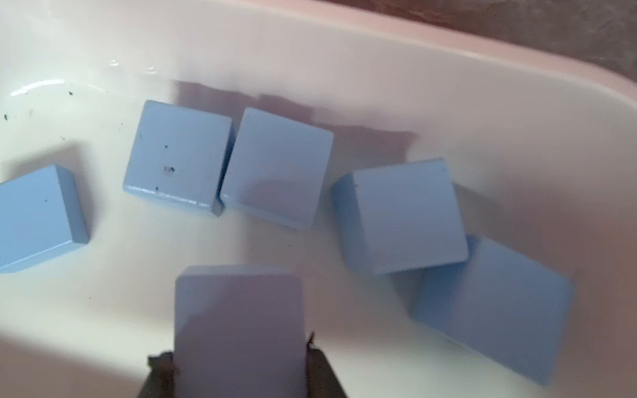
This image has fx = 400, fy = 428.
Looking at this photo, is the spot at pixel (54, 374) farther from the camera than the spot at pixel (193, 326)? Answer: Yes.
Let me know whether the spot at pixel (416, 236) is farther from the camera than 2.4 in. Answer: Yes.
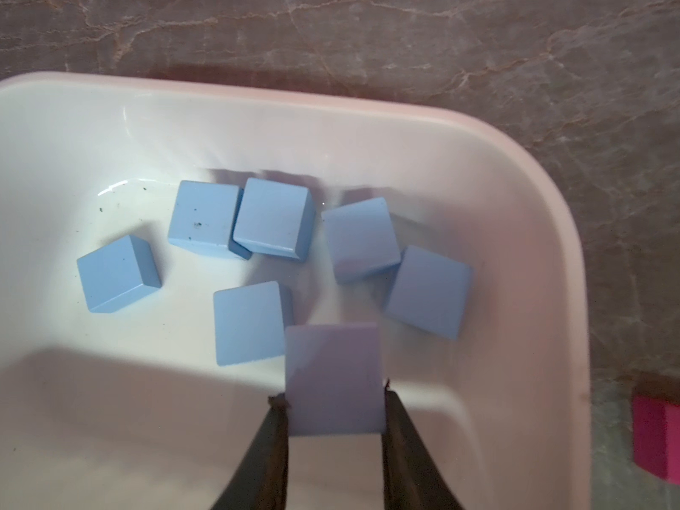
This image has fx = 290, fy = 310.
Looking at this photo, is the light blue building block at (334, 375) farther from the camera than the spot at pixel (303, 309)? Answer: No.
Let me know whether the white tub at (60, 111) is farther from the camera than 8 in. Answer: No.
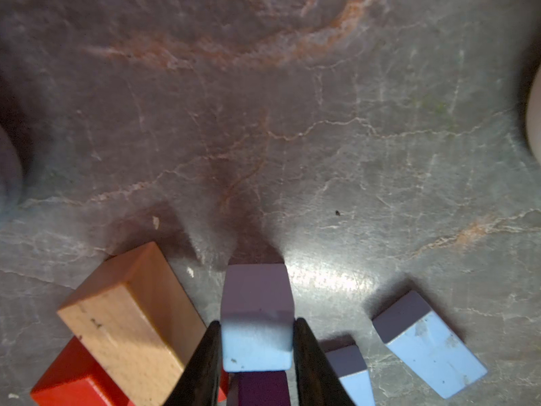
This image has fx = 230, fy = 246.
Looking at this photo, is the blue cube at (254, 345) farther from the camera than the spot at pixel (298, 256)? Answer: No.
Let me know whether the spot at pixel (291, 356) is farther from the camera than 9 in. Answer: No.
